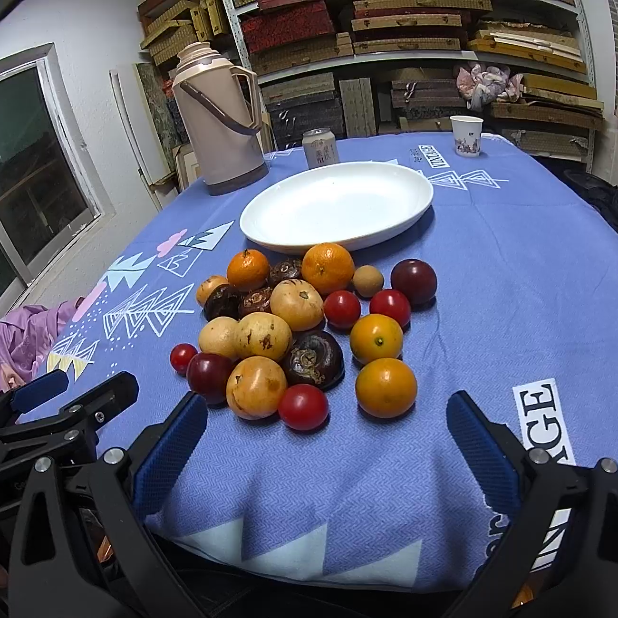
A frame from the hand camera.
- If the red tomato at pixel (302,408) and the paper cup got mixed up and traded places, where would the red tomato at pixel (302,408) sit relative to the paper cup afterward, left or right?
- Right.
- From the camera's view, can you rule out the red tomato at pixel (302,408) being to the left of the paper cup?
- No.
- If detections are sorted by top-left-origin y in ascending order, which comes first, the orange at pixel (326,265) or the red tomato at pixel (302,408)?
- The orange.
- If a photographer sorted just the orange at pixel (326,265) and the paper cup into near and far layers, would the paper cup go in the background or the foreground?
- The background.
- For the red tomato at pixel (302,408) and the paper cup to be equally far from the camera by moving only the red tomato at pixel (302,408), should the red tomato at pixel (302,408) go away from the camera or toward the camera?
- Away from the camera.
